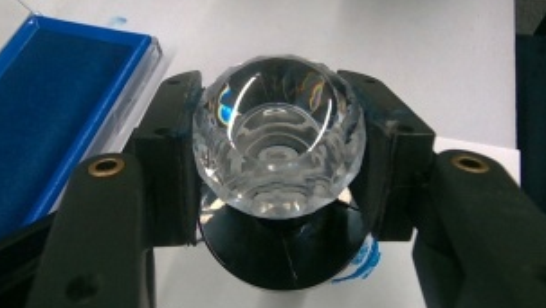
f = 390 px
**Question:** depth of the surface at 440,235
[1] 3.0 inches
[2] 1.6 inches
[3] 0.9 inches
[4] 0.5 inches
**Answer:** 1

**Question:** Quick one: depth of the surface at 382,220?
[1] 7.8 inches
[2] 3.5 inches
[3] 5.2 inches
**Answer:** 2

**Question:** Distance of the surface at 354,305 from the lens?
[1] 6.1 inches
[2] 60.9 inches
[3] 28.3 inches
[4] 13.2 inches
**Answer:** 1

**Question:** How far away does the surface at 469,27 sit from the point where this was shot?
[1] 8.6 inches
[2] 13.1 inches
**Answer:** 1

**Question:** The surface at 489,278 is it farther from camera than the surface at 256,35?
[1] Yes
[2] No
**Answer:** 2

